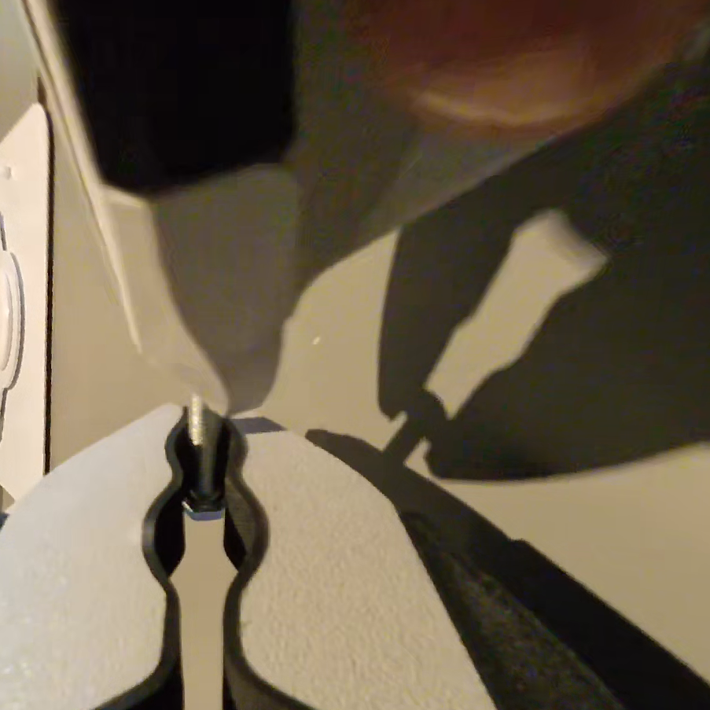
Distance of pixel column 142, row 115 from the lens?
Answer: 4.2 cm
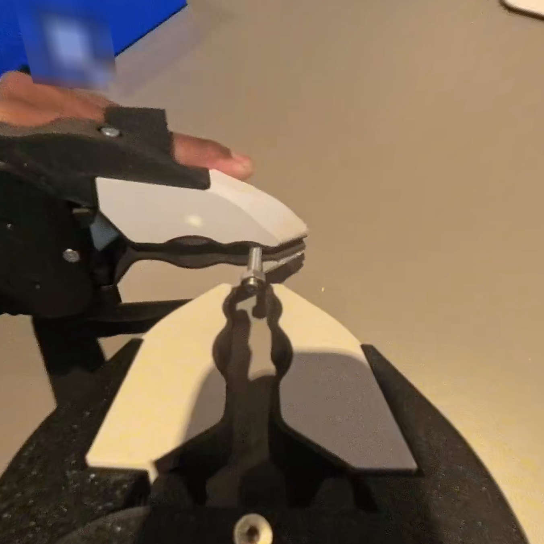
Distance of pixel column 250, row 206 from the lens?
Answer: 13.7 cm
